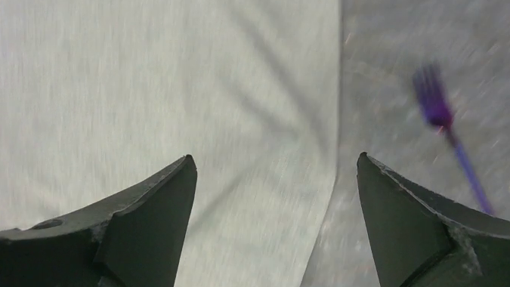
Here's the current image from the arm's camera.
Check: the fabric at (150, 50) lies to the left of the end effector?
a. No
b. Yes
b
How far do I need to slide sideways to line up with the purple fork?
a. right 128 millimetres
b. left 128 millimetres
a
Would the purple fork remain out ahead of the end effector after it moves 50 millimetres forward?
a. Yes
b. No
a
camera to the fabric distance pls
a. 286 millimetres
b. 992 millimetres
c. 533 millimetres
a
